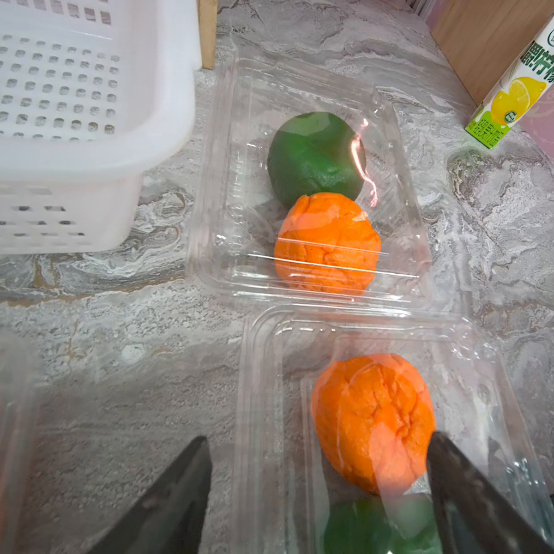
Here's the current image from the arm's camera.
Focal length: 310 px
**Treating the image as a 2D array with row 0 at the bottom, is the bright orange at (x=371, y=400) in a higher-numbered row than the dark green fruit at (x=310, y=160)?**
No

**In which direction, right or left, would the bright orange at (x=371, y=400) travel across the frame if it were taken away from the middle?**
Right

